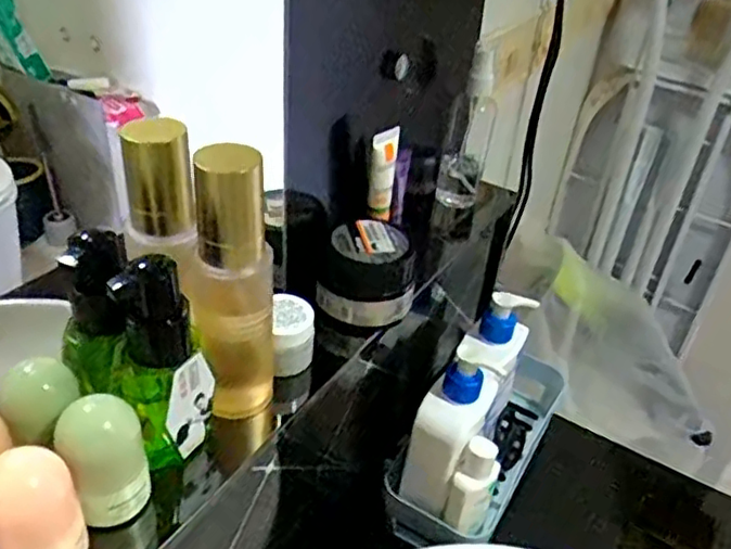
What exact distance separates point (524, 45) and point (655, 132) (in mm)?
464

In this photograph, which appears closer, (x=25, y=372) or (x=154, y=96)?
(x=25, y=372)

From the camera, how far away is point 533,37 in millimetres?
841

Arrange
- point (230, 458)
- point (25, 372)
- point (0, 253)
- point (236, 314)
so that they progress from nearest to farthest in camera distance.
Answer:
1. point (25, 372)
2. point (236, 314)
3. point (230, 458)
4. point (0, 253)

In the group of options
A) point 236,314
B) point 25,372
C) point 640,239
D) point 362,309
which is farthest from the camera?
point 640,239

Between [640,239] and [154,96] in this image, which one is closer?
[640,239]

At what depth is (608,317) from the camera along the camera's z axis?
1058 millimetres

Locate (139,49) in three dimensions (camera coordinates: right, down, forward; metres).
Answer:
(-0.794, -0.790, 2.383)

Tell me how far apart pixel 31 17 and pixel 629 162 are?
7.427ft

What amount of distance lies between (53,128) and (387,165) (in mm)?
2523

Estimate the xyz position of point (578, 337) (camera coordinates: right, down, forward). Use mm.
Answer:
(323, 96, 1028)

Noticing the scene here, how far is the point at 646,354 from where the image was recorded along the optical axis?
1.068 meters

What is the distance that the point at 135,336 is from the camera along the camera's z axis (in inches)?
12.81

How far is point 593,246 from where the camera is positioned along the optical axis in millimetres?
1382

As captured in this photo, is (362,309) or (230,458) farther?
(362,309)

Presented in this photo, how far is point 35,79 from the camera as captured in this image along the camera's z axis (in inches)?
101.18

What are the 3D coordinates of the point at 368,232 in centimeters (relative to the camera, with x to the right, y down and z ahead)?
(0.2, -3.0, 48.0)

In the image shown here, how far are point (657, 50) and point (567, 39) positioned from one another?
203mm

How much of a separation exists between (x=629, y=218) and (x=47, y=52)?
7.432 feet

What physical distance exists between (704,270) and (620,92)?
0.409 metres

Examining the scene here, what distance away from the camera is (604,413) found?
1017mm

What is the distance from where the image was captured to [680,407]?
3.430ft

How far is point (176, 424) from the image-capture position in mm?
343
